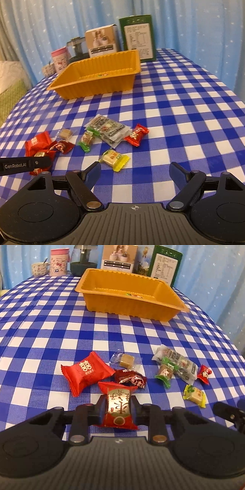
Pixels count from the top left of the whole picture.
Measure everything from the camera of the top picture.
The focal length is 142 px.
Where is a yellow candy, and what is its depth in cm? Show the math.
Location: (114, 159)
Edges: (104, 152), (124, 165)
Size in the image = √((124 - 104)² + (165 - 152)²) = 24 px
True size ≈ 3.7 cm
Distance from the camera = focal length × true size / size in the image = 142 × 3.7 / 24 = 21.9 cm
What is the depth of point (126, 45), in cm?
47.7
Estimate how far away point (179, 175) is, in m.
0.10
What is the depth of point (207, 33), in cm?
60.0
